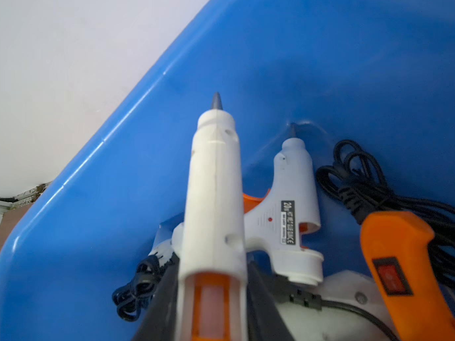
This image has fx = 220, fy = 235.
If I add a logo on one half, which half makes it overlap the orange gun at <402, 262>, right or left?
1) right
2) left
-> 1) right
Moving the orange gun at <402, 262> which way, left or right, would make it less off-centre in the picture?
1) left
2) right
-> 1) left
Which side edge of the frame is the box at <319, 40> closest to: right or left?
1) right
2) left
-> 1) right
